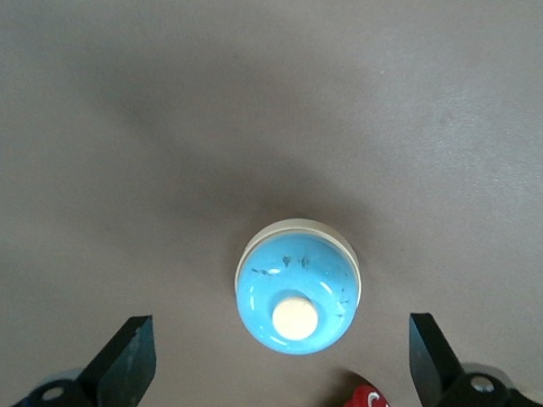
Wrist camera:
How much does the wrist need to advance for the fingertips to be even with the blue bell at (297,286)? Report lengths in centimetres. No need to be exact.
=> Approx. 3cm
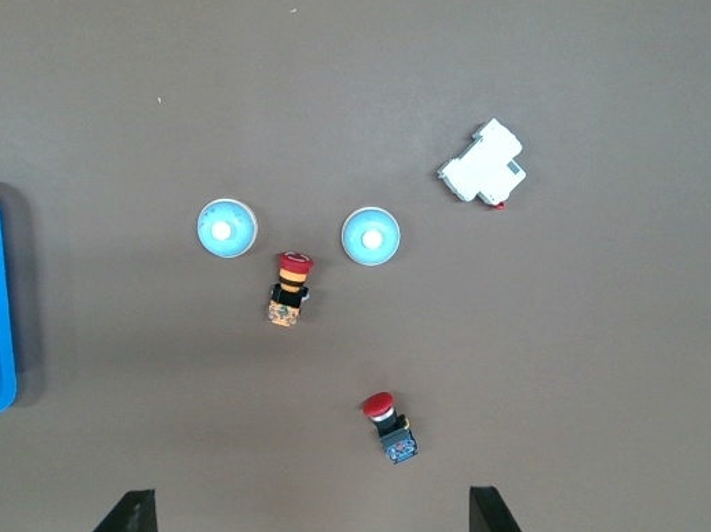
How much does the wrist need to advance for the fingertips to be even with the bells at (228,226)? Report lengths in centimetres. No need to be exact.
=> Approx. 40cm
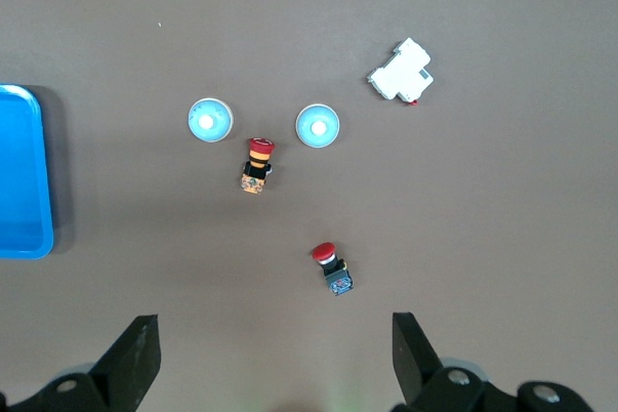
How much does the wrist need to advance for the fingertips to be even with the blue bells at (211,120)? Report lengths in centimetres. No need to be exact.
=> Approx. 40cm
